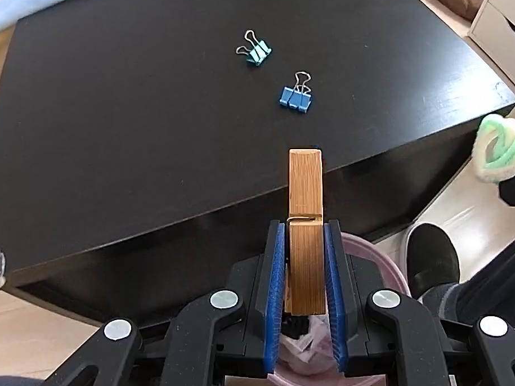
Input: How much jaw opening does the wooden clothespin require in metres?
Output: Around 0.012 m.
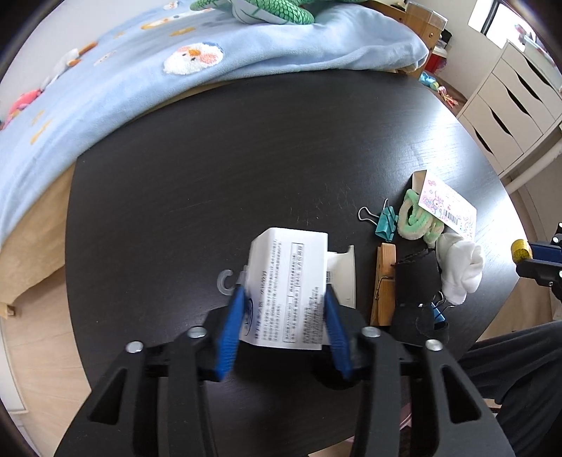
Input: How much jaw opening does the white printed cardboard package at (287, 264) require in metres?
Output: Around 0.045 m.
